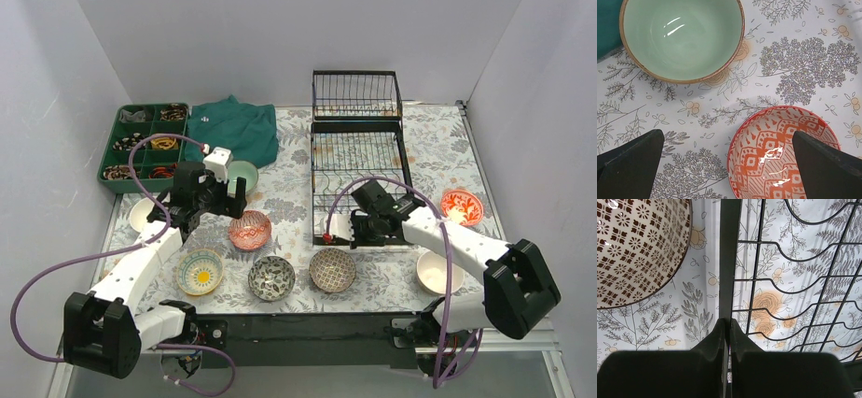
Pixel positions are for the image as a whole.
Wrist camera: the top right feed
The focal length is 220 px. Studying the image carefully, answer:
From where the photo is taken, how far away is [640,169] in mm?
113

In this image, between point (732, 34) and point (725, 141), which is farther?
point (725, 141)

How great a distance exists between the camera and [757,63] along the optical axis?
0.929ft

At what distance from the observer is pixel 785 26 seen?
0.290 meters

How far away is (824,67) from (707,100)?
0.513ft

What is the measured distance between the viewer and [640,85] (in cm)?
27.1

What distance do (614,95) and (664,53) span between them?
3.29 inches

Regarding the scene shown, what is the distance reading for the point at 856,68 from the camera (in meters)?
0.291

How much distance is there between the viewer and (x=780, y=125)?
0.849 ft

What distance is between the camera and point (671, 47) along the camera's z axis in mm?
254

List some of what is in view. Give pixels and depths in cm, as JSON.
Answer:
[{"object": "red-patterned bowl", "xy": [780, 163], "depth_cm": 26.5}, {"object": "pale green bowl", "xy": [682, 24], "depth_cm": 25.4}]

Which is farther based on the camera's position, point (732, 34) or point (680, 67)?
point (680, 67)

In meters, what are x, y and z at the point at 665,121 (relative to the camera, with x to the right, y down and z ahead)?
(-0.078, 0.027, 0.269)

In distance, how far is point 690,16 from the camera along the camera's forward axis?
0.253 metres

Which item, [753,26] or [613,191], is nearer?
[613,191]

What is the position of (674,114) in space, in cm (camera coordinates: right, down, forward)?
(-6.7, 1.8, 27.1)

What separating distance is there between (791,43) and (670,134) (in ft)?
0.621

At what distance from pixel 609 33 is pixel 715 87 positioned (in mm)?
134
